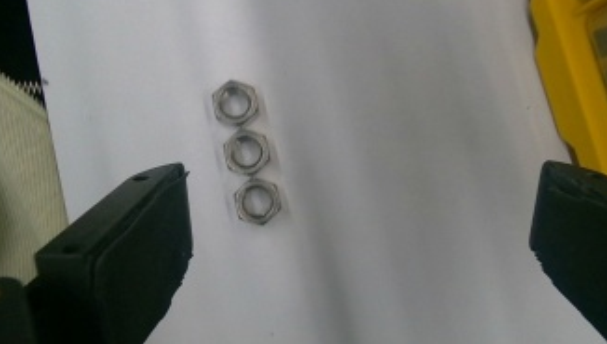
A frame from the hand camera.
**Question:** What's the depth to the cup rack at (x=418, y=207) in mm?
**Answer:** not in view

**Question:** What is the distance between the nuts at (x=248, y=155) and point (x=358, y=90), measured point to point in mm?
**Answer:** roughly 66 millimeters

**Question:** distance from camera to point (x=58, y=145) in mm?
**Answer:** roughly 199 millimeters

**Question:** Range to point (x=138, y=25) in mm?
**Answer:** roughly 205 millimeters

